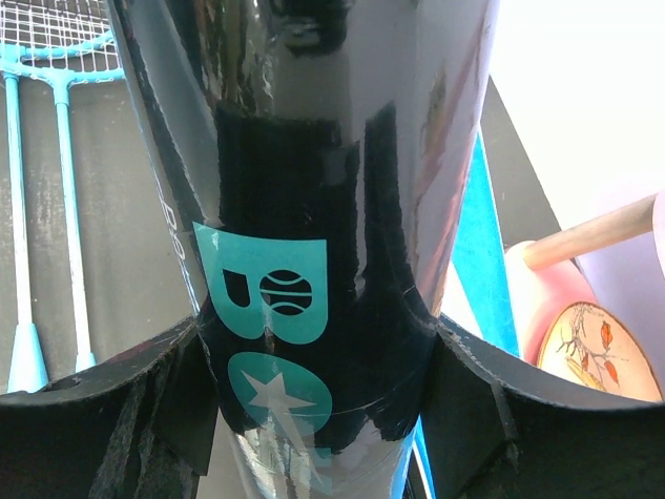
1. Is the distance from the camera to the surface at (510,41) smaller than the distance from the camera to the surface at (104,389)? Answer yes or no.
No
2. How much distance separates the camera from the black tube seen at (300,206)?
6.7 centimeters
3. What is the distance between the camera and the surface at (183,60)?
5.6 centimeters
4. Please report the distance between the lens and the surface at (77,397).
6.5 centimeters
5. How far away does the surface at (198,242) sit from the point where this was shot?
7.5 centimeters
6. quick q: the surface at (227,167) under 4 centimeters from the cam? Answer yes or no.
No
